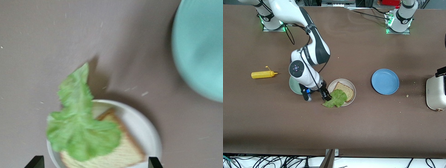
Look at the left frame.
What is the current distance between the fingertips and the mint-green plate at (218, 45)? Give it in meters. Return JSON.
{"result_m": 0.229}

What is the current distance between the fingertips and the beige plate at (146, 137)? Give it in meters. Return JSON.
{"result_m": 0.161}

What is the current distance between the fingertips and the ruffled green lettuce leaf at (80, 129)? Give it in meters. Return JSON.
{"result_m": 0.090}

